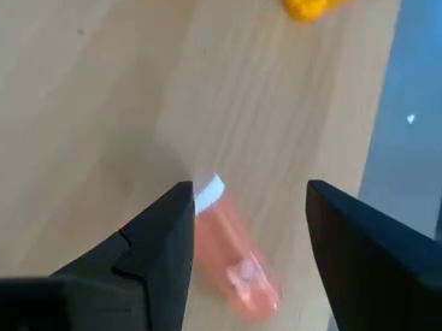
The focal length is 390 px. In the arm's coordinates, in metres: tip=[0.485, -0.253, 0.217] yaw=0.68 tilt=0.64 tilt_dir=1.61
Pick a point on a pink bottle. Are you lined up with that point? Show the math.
Pink bottle: pixel (234, 255)
Spot straight below the gripper: (181, 190)
Offset right in the picture: about 0.022 m
Offset up in the picture: about -0.027 m
Picture right, in the arm's axes = (cos(yaw), sin(yaw)) = (cos(0.68), sin(0.68)) = (0.778, 0.629)
Picture up, in the arm's axes = (-sin(yaw), cos(yaw)) = (-0.629, 0.778)
Move = offset right * picture right + offset up * picture up = 0.022 * (0.778, 0.629) + (-0.027) * (-0.629, 0.778) = (0.034, -0.007) m
Target = tip + move = (0.485, -0.253) + (0.034, -0.007) = (0.519, -0.260) m
Length of the move = sqrt(0.034^2 + (-0.007)^2) = 0.035 m
Lined up (within 0.02 m)? 0.035 >= 0.02, so no
